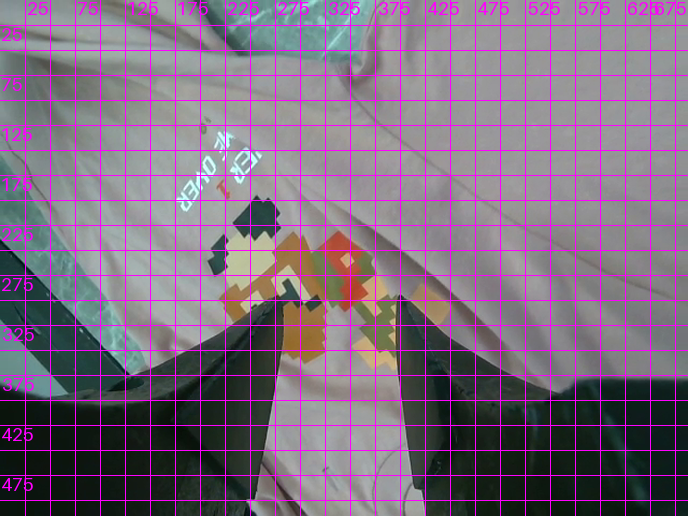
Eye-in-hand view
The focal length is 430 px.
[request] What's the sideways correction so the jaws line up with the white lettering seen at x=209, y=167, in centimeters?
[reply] left 9.7
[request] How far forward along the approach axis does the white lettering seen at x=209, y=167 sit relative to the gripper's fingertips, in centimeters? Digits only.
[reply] 15.7
